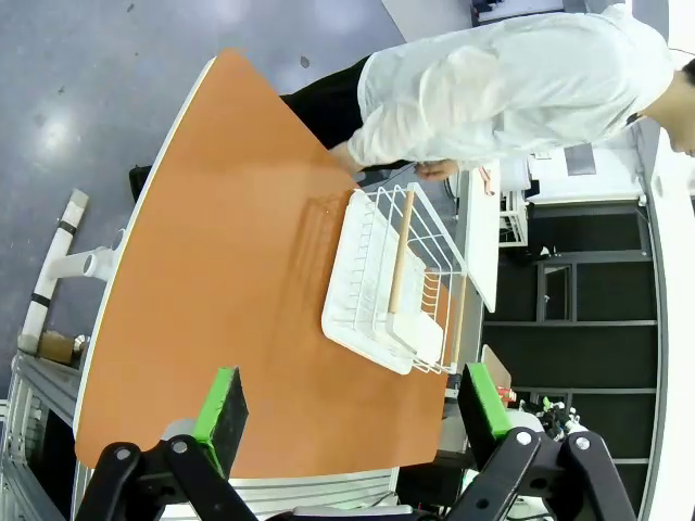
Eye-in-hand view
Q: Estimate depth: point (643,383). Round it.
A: 3.7 m
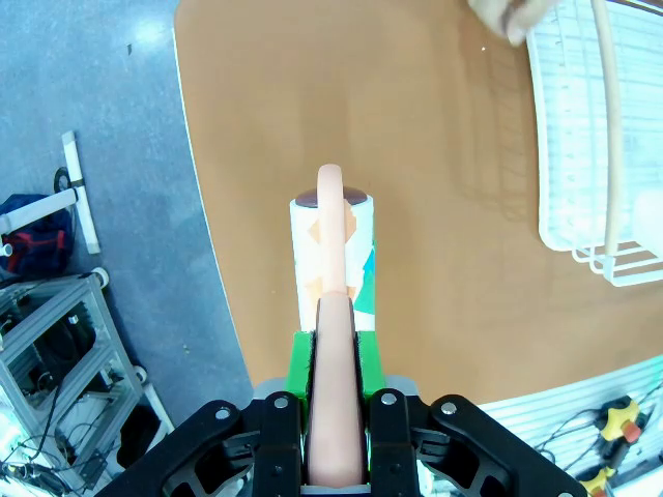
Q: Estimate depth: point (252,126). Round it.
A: 0.4 m
